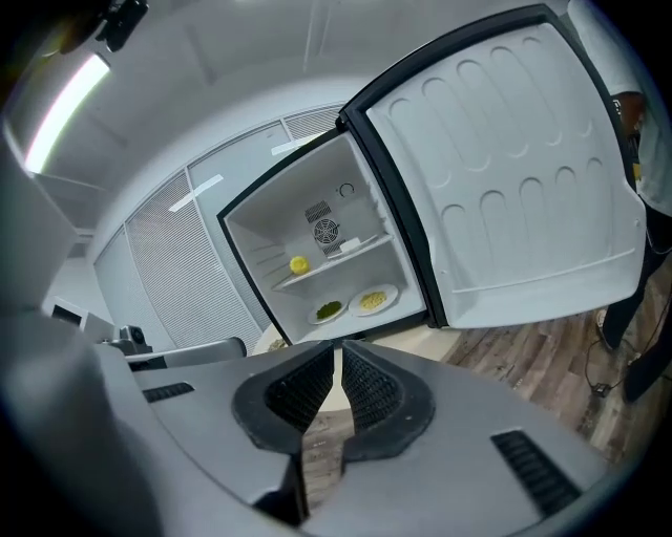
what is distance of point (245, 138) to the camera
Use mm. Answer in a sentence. From where the picture was taken, point (245, 138) is about 1221 millimetres away.
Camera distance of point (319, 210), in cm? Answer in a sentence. Point (319, 210) sits 51.6 centimetres from the camera.
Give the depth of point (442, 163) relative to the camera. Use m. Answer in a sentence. Along the camera's viewing axis, point (442, 163) is 0.175 metres out.
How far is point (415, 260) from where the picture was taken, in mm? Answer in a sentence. The estimated depth of point (415, 260) from the camera is 268 millimetres.
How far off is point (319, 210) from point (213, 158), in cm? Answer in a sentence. A string stretched from point (213, 158) to point (319, 210) would measure 162.1 centimetres.
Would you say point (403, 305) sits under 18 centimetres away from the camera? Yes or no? no
